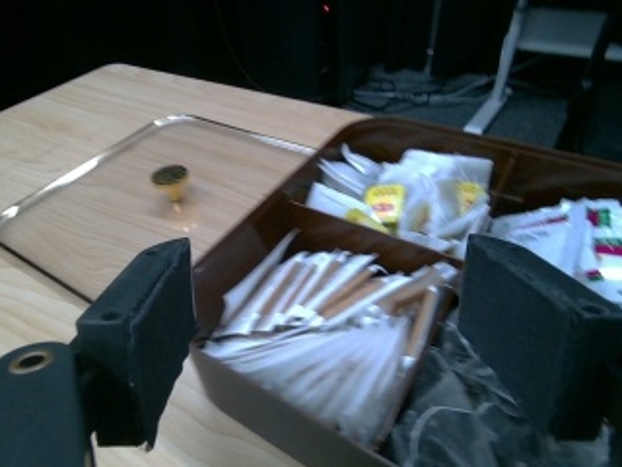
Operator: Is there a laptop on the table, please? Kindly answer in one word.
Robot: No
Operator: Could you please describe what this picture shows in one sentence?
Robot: A brown divided box filled with paper packets, tea bags and clear plastic wrappers sits on a light wooden table beside a clear lid with a gold-coloured knob, with dark gripper fingers in the foreground.
Operator: Can you tell me whether pixel (x=88, y=325) or pixel (x=57, y=320) is closer to the camera?
Robot: pixel (x=88, y=325)
Operator: Any idea how far pixel (x=98, y=152) is from the box located at (x=269, y=409)?
Robot: 0.378m
Operator: Which is nearer to us in this shot, pixel (x=619, y=211) or pixel (x=98, y=152)?
Robot: pixel (x=619, y=211)
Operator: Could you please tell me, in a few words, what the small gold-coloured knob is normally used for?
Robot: Lifting the clear lid
Operator: So which is further, the box located at (x=269, y=409) or pixel (x=168, y=267)?
Robot: the box located at (x=269, y=409)
